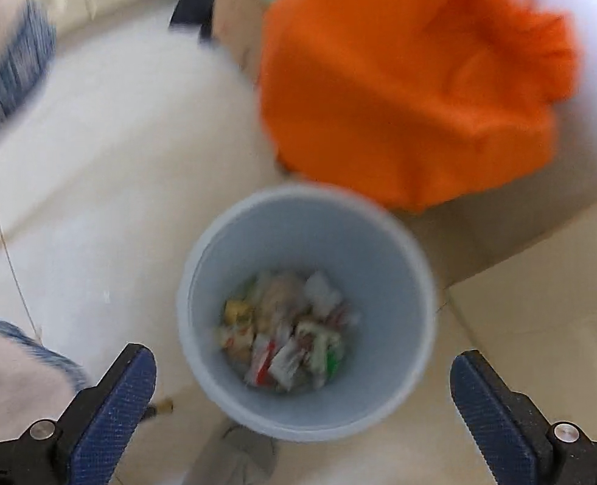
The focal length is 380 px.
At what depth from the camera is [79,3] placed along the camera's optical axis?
0.638m

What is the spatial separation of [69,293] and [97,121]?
30.6 centimetres

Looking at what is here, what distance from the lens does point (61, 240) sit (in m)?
0.529

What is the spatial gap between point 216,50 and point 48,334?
23.57 inches

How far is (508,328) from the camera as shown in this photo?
54.0 cm

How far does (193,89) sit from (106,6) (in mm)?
359

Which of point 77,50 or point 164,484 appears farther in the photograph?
point 77,50

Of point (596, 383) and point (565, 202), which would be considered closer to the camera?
point (596, 383)

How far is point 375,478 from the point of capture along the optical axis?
1.619 feet

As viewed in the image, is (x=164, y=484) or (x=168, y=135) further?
(x=168, y=135)

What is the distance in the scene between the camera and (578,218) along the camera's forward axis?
1.196 ft

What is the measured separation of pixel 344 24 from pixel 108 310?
48.9 centimetres

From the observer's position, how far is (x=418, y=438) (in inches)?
20.69

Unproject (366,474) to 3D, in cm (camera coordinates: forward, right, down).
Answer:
(49.4, 10.1, 34.8)

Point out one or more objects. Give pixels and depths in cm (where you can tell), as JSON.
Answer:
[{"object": "orange cloth", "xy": [409, 89], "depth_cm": 32.4}, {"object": "pale blue bin", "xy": [300, 235]}]

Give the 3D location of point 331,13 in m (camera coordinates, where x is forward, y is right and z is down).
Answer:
(0.316, 0.031, -0.217)

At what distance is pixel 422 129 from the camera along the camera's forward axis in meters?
0.337

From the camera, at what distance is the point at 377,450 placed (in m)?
0.510
